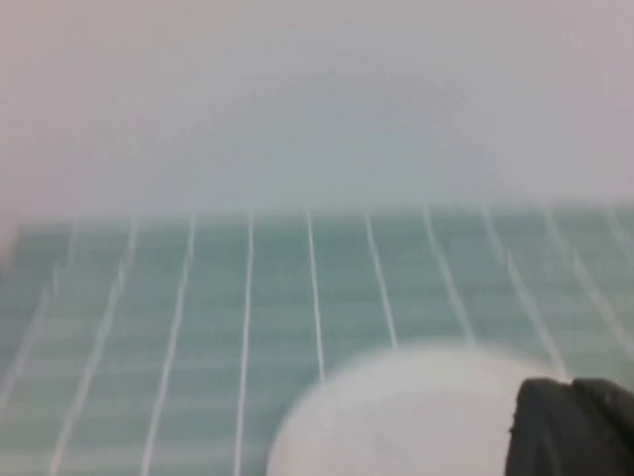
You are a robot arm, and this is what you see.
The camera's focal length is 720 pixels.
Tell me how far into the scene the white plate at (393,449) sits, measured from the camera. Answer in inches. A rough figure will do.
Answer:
around 15 in
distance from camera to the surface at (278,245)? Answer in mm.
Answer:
around 593 mm
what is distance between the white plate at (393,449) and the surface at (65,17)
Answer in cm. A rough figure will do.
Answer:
around 37 cm
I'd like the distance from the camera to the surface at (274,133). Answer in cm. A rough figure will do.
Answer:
around 58 cm
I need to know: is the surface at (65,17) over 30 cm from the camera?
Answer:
yep
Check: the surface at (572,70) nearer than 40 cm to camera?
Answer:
nope
